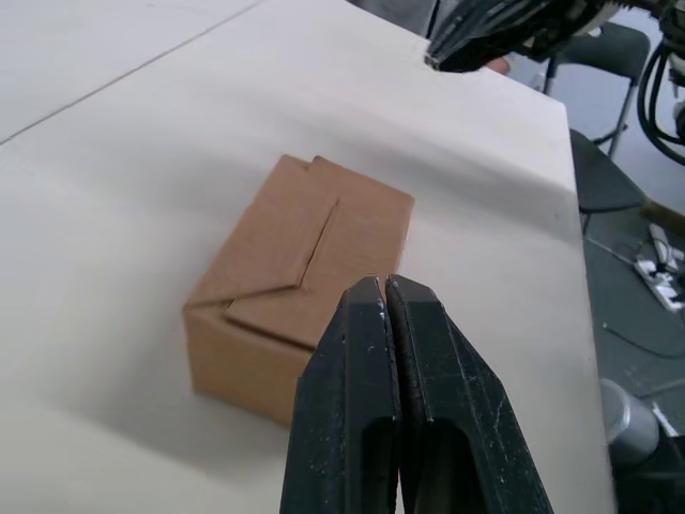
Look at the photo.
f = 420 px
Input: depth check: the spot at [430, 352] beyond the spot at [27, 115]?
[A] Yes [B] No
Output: [B]
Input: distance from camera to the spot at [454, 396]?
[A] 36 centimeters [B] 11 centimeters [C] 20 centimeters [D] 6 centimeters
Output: [D]
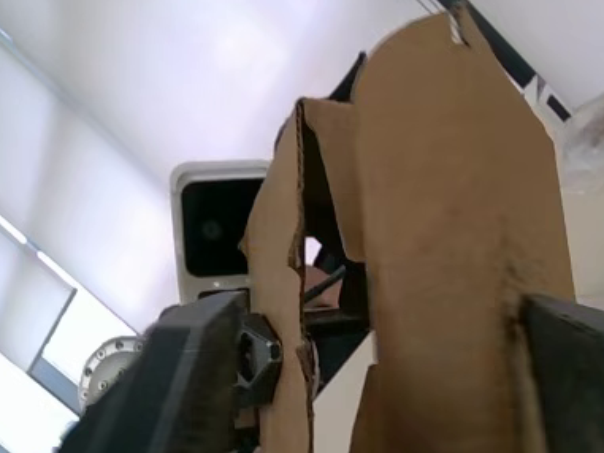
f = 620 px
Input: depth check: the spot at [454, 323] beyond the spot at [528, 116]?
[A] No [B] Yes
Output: [A]
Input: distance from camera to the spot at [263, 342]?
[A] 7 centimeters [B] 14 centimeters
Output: [B]
